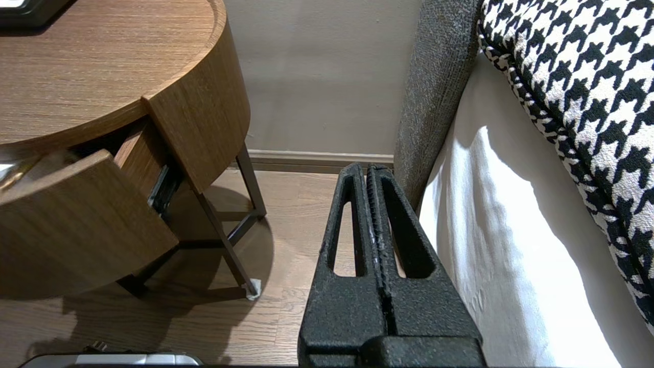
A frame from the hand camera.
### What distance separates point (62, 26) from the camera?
42.6 cm

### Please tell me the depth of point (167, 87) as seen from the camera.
30.4 cm

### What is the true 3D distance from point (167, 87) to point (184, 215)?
67.3 cm

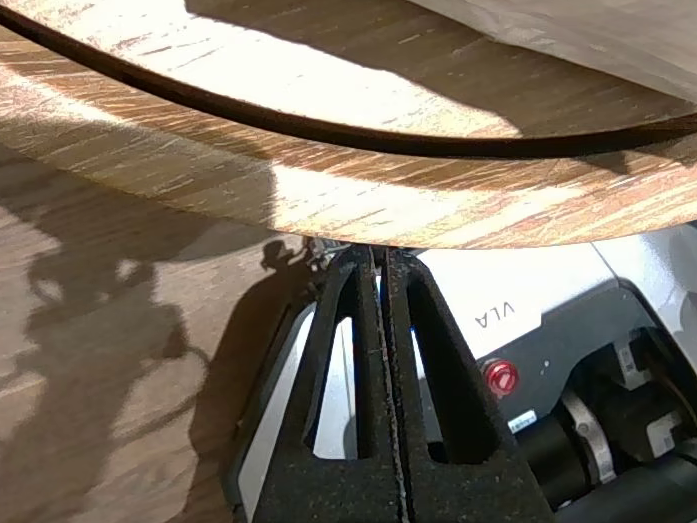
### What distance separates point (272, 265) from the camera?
72.2 cm

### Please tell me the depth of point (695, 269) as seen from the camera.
56.7 cm

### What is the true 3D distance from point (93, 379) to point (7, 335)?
9.9 cm

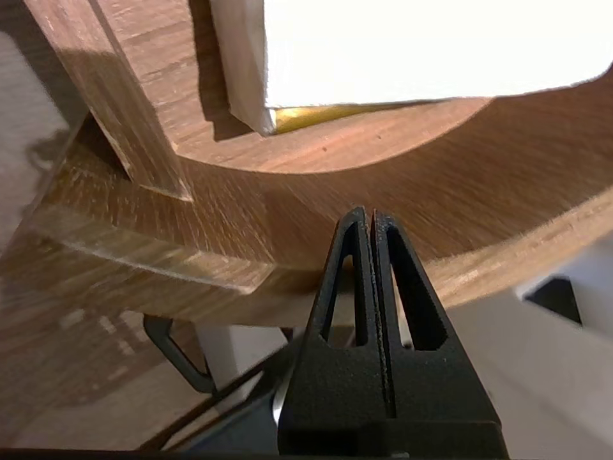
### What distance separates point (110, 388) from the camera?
78.2 cm

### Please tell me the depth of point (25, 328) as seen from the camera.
68.9 cm

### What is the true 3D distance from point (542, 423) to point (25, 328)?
76.3 cm

